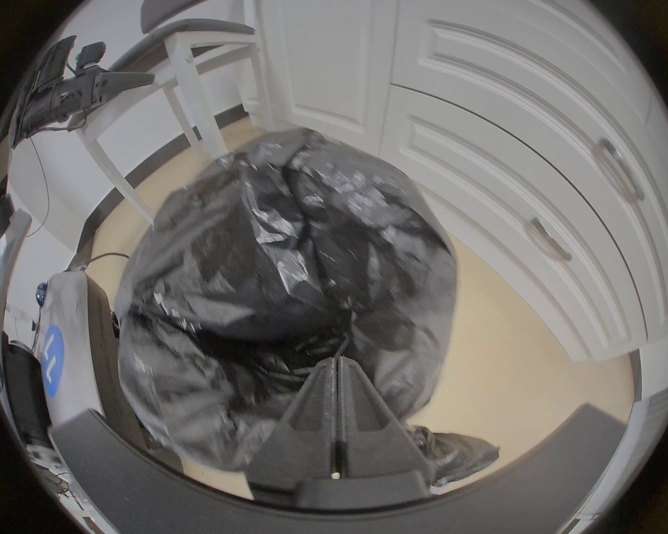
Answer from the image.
far object the spot at (485,155) vs the spot at (282,122):
the spot at (282,122)
viewer distance to the spot at (317,158):
4.8 inches
distance from camera to the spot at (208,190):
5.3 inches
farther item, the spot at (347,134) vs the spot at (459,137):
the spot at (347,134)
depth reading for the spot at (482,377):
9.8 inches
the spot at (485,155) distance from the spot at (317,158):
11.9 inches
